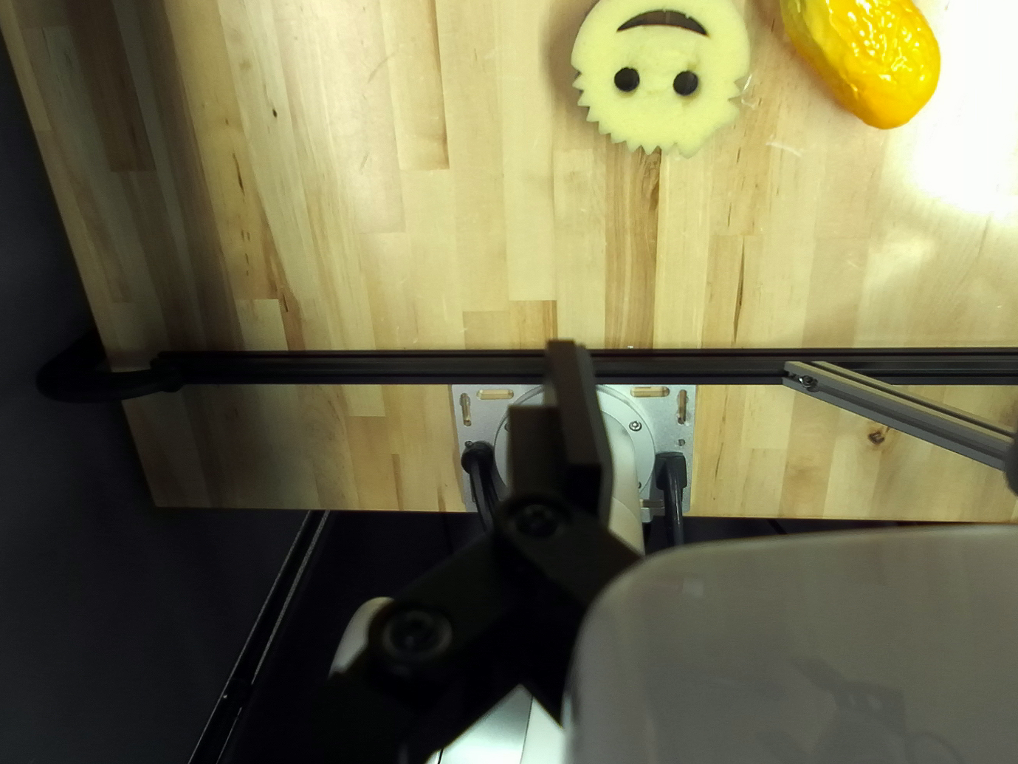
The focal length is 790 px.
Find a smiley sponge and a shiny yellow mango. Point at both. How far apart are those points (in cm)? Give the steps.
Smiley sponge: at (661, 39), depth ~ 45.2 cm
Shiny yellow mango: at (858, 28), depth ~ 42.8 cm
Gap in the image plane ~ 10.2 cm
Depth gap = 45.2 - 42.8 = 2.4 cm
Total distance = sqrt(gap in the image plane**2 + depth gap**2) = sqrt(10.2**2 + 2.4**2) = 10.5 cm
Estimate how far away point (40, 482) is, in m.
0.606
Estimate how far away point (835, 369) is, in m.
0.536
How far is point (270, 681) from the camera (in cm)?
92.3
